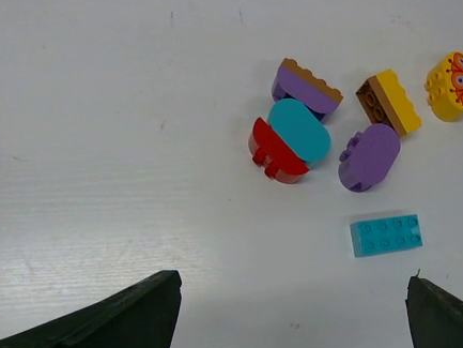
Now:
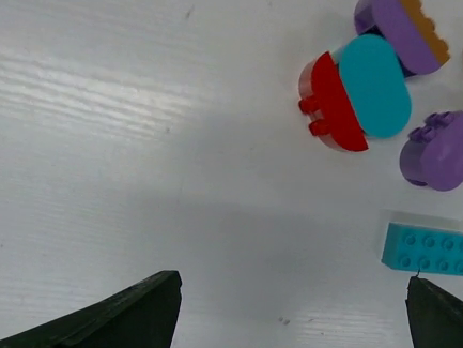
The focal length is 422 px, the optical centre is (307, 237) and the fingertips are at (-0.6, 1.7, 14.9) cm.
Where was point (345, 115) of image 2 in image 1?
[287, 154]
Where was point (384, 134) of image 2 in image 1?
[317, 157]
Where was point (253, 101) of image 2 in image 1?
[222, 168]
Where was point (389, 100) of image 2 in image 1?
[312, 134]
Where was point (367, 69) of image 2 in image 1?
[289, 119]
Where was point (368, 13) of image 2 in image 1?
[278, 88]
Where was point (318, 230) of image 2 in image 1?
[297, 245]
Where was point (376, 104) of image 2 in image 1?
[304, 140]
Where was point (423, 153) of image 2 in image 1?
[350, 162]
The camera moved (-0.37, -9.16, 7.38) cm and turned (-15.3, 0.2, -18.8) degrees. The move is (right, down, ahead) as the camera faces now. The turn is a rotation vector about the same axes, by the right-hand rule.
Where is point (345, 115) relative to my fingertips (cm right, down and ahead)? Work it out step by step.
In image 1: (287, 154)
Lens distortion: small
With the camera's turn undone = (287, 154) rotated by (15.3, -0.2, 18.8) degrees = (334, 27)
Shift in y = 27 - 115 = -88 px
Pixels from centre = 27 - 237 = -210 px
Depth = (focal length * move down - pixels from centre * move ahead) / shift = (422 * (-9.16) - (-210) * 7.38) / (-88) = (-3865.52 - (-1549.8)) / (-88) = -2315.72 / (-88) = 26.3 cm
Right of the camera = (x - centre x) * depth / focal length = (345 - 307) * 26.3 / 422 = 2.4 cm
Down from the camera = (y - centre y) * depth / focal length = (115 - 237) * 26.3 / 422 = -7.6 cm
From the fingertips = (right, down, depth) - fingertips = (2.4, -7.6, 26.3) - (-0.6, 1.7, 14.9) = (3.0, -9.3, 11.4) cm
Is that point where the fingertips would close? no
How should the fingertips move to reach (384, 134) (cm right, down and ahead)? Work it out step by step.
In image 1: (317, 157)
Lens distortion: small
With the camera's turn undone = (317, 157) rotated by (15.3, -0.2, 18.8) degrees = (363, 41)
Shift in y = 41 - 134 = -93 px
Pixels from centre = 41 - 237 = -196 px
Depth = (focal length * move down - pixels from centre * move ahead) / shift = (422 * (-9.16) - (-196) * 7.38) / (-93) = (-3865.52 - (-1446.48)) / (-93) = -2419.04 / (-93) = 26.0 cm
Right of the camera = (x - centre x) * depth / focal length = (384 - 307) * 26.0 / 422 = 4.7 cm
Down from the camera = (y - centre y) * depth / focal length = (134 - 237) * 26.0 / 422 = -6.3 cm
From the fingertips = (right, down, depth) - fingertips = (4.7, -6.3, 26.0) - (-0.6, 1.7, 14.9) = (5.3, -8.0, 11.1) cm
Is that point where the fingertips would close? no
